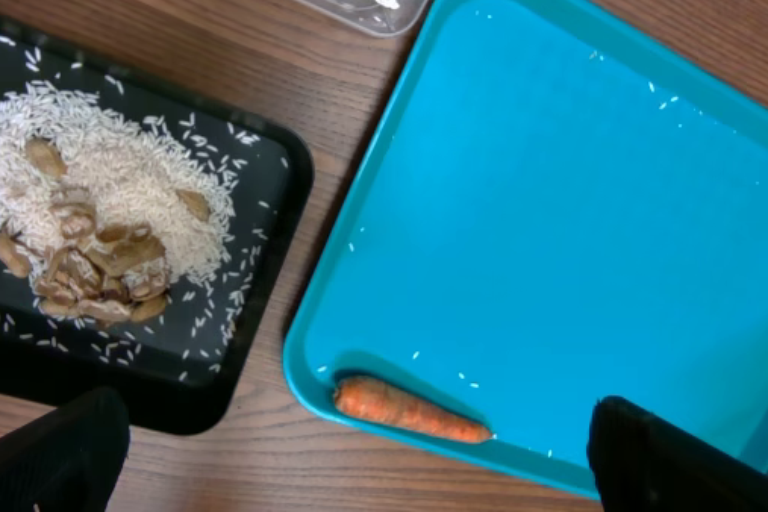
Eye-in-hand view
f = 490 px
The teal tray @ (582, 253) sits 13.4 in from the camera.
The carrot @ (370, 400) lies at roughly 12.4 in from the camera.
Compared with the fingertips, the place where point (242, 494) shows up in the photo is lower.
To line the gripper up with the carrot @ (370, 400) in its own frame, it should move 0.3 in right and 6.3 in down.
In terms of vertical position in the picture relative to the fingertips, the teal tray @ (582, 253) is further up.
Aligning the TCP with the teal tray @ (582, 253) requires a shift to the right.
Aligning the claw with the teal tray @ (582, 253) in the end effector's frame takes 6.1 in right and 3.4 in down.
